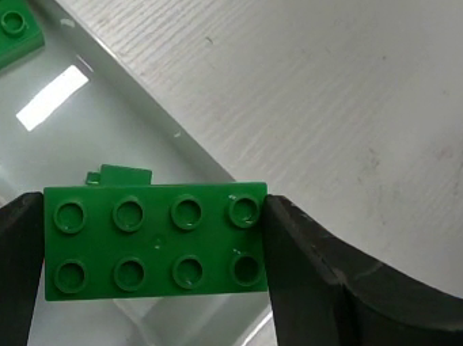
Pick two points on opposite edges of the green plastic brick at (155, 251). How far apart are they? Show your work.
Physical span ≈ 3.0 cm
Edge pixels: (154, 186), (156, 295)
Span in pixels = √((156 − 154)² + (295 − 186)²) = 109 px
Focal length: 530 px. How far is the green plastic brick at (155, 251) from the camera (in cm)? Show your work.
Distance = focal length × physical span / span in pixels = 530 × 3.0 / 109 = 14.6 cm
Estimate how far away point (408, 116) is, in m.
0.258
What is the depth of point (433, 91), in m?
0.261
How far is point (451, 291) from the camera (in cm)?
25.7
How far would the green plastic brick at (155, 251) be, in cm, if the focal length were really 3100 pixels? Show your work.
Distance = focal length × physical span / span in pixels = 3100 × 3.0 / 109 = 85.3 cm
